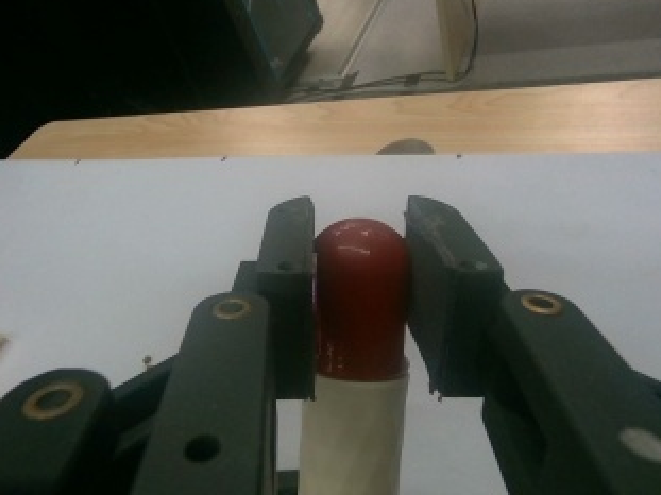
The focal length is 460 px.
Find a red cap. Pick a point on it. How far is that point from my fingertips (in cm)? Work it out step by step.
Where the fingertips would meet: at (363, 266), depth ≈ 11.2 cm
Red cap: at (360, 247), depth ≈ 9.1 cm
Ahead = object depth - fingertip depth = 9.1 - 11.2 = -2.1 cm
Right of the fingertips ≈ -0.2 cm
Down from the fingertips ≈ -0.5 cm
Straight-line distance = √(ahead² + right² + down²) = √((-2.1)² + (-0.2)² + (-0.5)²) = 2.2 cm
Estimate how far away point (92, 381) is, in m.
0.060
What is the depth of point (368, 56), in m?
1.760
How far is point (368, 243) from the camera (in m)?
0.092
